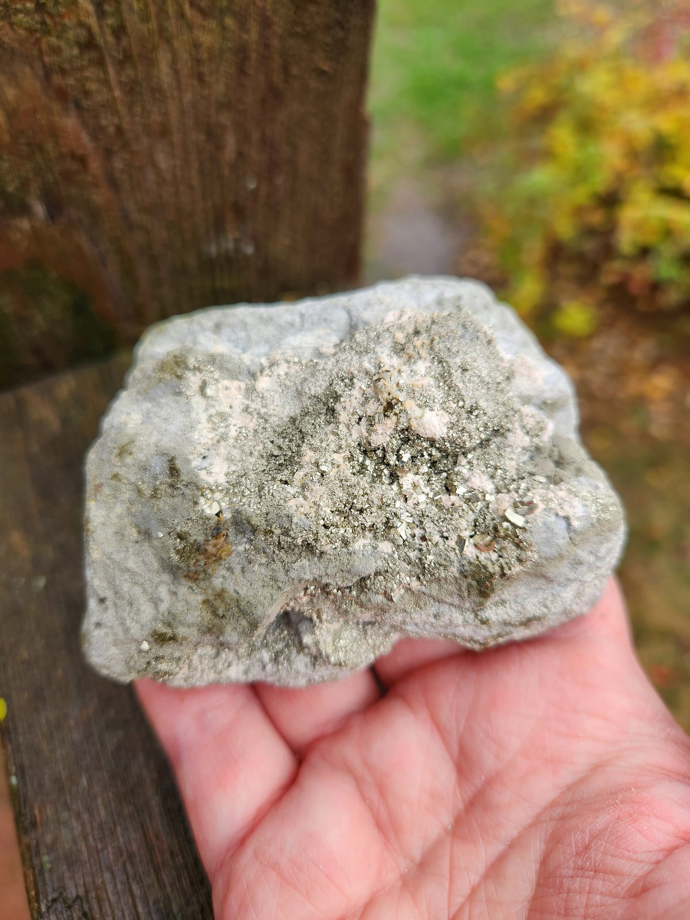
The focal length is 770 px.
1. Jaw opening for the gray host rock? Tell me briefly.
Width-wise, the gray host rock comes in at 3.7 inches.
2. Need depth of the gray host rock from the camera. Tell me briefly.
Along the camera's viewing axis, the gray host rock is 5.6 inches out.
